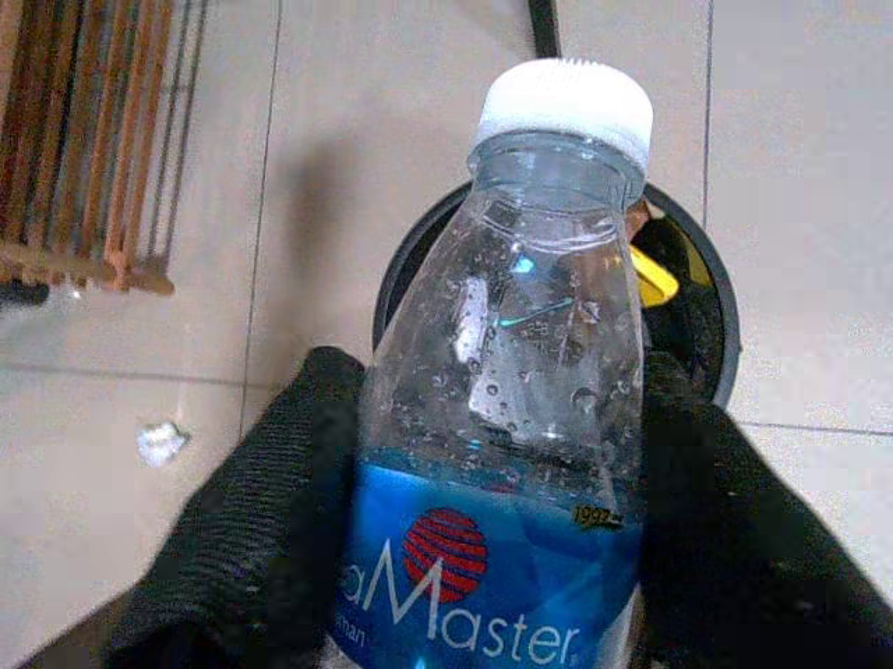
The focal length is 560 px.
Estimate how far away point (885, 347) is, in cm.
52.7
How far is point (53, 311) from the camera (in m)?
0.79
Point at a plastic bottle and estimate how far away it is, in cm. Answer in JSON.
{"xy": [491, 556], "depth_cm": 6.4}
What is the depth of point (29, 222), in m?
0.70
